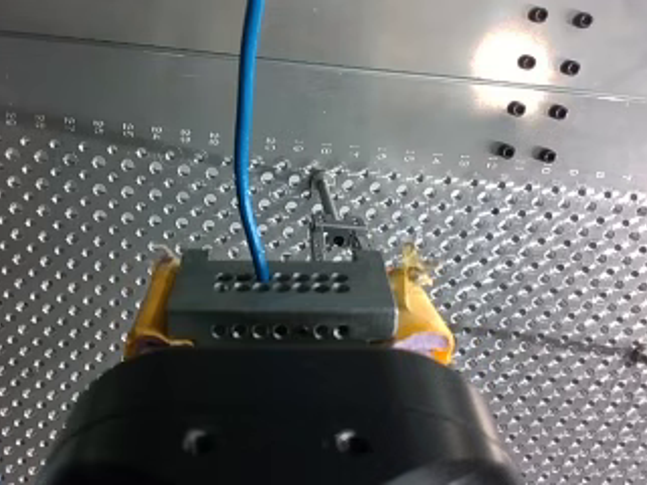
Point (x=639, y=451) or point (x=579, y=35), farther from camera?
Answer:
Point (x=639, y=451).
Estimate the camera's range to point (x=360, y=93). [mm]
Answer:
419 mm.
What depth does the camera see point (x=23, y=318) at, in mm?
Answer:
460 mm.
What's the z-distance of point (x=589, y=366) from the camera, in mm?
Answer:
517 mm.
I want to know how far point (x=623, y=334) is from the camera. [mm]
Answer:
509 mm.
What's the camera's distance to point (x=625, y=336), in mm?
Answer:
509 mm.
